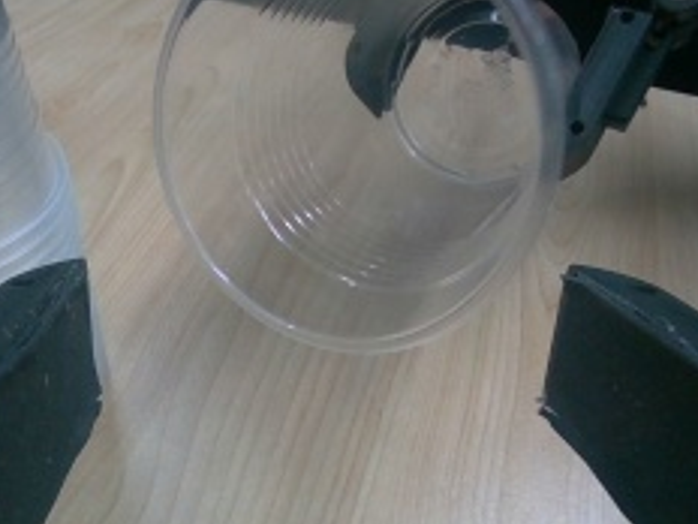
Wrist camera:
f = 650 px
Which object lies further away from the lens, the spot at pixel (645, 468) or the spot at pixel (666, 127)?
the spot at pixel (666, 127)
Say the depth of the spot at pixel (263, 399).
23.7 cm
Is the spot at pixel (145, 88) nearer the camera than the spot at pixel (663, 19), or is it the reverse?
the spot at pixel (663, 19)
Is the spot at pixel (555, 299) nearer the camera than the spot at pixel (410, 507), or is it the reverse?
the spot at pixel (410, 507)
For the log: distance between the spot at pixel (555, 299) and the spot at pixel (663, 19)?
15.7 cm
